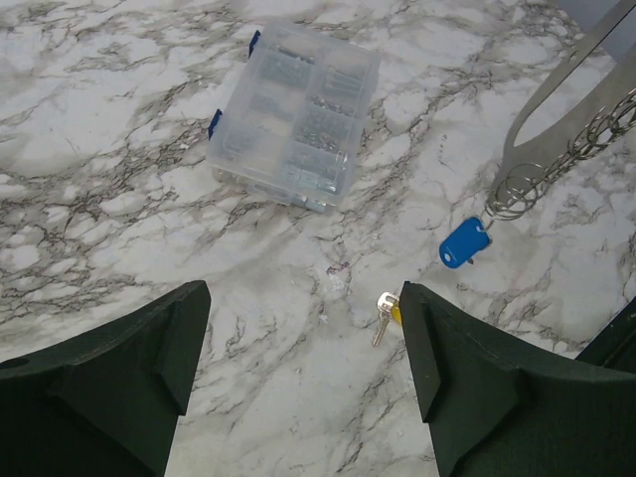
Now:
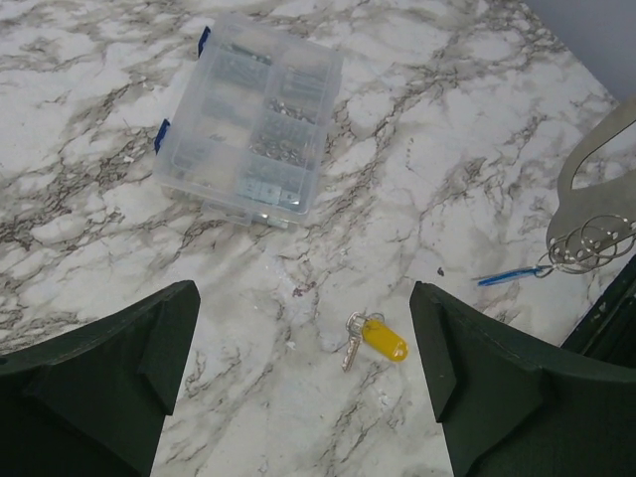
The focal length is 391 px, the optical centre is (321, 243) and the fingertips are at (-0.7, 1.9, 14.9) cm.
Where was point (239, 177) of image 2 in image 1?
[282, 164]
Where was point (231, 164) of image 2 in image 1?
[274, 152]
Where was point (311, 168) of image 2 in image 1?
[347, 157]
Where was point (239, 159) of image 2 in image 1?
[282, 148]
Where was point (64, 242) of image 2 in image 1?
[126, 215]
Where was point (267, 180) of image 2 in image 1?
[307, 168]
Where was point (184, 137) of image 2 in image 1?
[233, 127]
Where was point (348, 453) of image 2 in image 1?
[374, 422]
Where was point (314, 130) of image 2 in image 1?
[351, 124]
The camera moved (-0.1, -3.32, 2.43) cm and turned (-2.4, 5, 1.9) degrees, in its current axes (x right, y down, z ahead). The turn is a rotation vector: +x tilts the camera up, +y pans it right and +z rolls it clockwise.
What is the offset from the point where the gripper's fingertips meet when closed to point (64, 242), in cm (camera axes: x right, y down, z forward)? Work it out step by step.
Match in image 1: (126, 215)
Lens distortion: small
With the camera's turn undone = (126, 215) rotated by (2.4, -5, -1.9) degrees = (79, 204)
Parallax in y = 204 - 242 = -38 px
Pixels from centre = 204 - 243 = -39 px
Depth = (focal length * move down - pixels from centre * move ahead) / parallax = (391 * (-3.32) - (-39) * 2.43) / (-38) = (-1298.12 - (-94.77)) / (-38) = -1203.35 / (-38) = 31.7 cm
Right of the camera: about -21.1 cm
Down from the camera: about 0.0 cm
Offset = (right, down, depth) - fingertips = (-21.1, 0.0, 31.7) - (-0.7, 1.9, 14.9) = (-20.4, -1.9, 16.8) cm
If I closed now, would that point be between the fingertips? no
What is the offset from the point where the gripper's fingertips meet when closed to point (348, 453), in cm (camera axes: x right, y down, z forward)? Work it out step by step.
Match in image 1: (374, 422)
Lens distortion: small
With the camera's turn undone = (374, 422) rotated by (2.4, -5, -1.9) degrees = (344, 400)
Parallax in y = 400 - 453 = -53 px
Pixels from centre = 400 - 243 = 157 px
Depth = (focal length * move down - pixels from centre * move ahead) / parallax = (391 * (-3.32) - 157 * 2.43) / (-53) = (-1298.12 - 381.51) / (-53) = -1679.63 / (-53) = 31.7 cm
Right of the camera: about 2.2 cm
Down from the camera: about 17.2 cm
Offset = (right, down, depth) - fingertips = (2.2, 17.2, 31.7) - (-0.7, 1.9, 14.9) = (2.9, 15.3, 16.8) cm
If I closed now, would that point be between the fingertips? no
